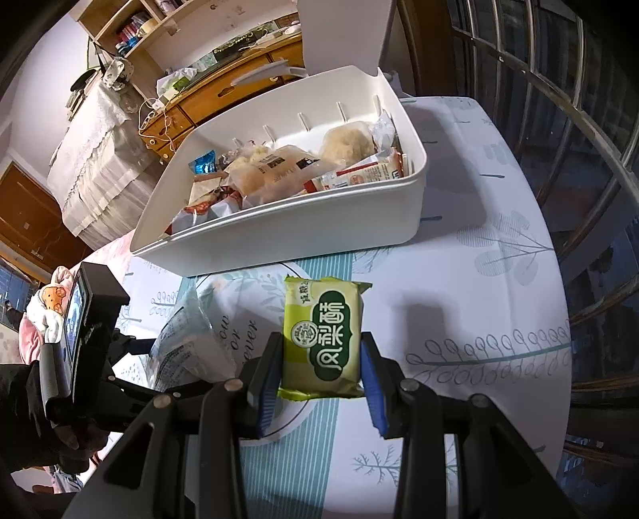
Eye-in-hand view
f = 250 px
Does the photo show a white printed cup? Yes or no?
no
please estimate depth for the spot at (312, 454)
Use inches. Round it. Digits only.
6
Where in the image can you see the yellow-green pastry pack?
(322, 335)
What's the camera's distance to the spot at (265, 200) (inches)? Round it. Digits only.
8
